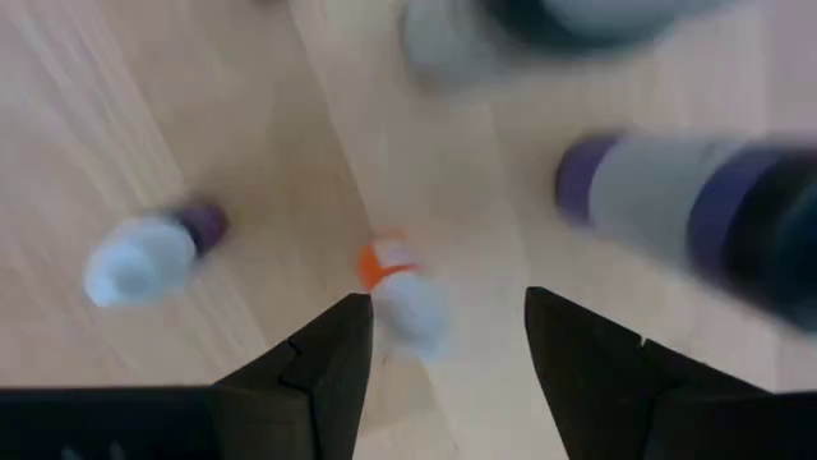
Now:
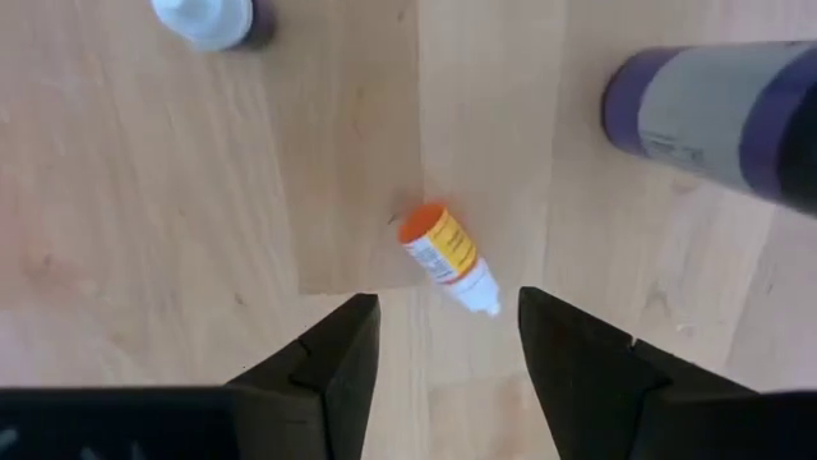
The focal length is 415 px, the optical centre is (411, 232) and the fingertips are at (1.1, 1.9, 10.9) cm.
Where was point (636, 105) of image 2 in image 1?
[585, 190]
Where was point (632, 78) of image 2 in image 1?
[575, 163]
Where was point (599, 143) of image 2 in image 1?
[558, 220]
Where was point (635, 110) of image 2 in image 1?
[585, 195]
